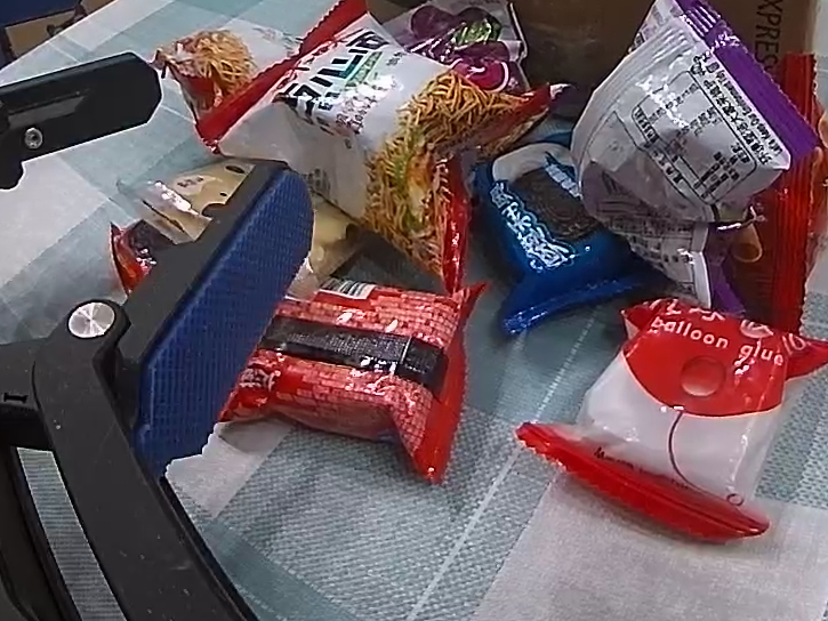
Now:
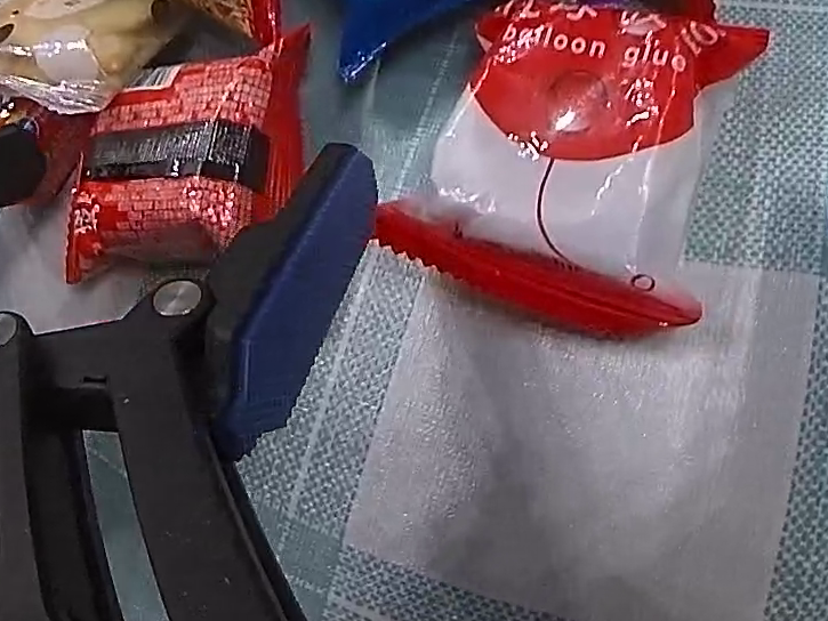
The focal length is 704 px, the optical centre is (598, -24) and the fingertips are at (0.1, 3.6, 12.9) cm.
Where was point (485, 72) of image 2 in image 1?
[635, 345]
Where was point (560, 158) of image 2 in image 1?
[688, 411]
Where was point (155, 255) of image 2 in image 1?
[322, 422]
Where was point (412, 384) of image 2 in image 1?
[531, 554]
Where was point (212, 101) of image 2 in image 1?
[409, 322]
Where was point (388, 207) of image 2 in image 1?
[540, 427]
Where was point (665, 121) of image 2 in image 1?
[764, 397]
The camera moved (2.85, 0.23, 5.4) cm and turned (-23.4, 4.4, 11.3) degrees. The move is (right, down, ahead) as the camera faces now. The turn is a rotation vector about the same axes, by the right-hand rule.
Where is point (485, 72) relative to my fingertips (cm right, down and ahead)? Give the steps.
In image 1: (635, 345)
Lens distortion: too large to triangulate
Estimated depth ~ 12.8 cm
Right of the camera = (x - centre x) * depth / focal length = (485 - 598) * 12.8 / 704 = -2.1 cm
Down from the camera = (y - centre y) * depth / focal length = (72 - (-24)) * 12.8 / 704 = 1.7 cm
Offset = (right, down, depth) - fingertips = (-2.1, 1.7, 12.8) - (0.1, 3.6, 12.9) = (-2.2, -1.9, -0.1) cm
Would closing now pinch that exact spot? no
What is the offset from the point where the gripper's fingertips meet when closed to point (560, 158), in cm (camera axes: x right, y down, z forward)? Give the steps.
In image 1: (688, 411)
Lens distortion: too large to triangulate
Estimated depth ~ 11.4 cm
Right of the camera = (x - centre x) * depth / focal length = (560 - 598) * 11.4 / 704 = -0.6 cm
Down from the camera = (y - centre y) * depth / focal length = (158 - (-24)) * 11.4 / 704 = 2.9 cm
Offset = (right, down, depth) - fingertips = (-0.6, 2.9, 11.4) - (0.1, 3.6, 12.9) = (-0.7, -0.7, -1.5) cm
Would closing now pinch that exact spot? yes
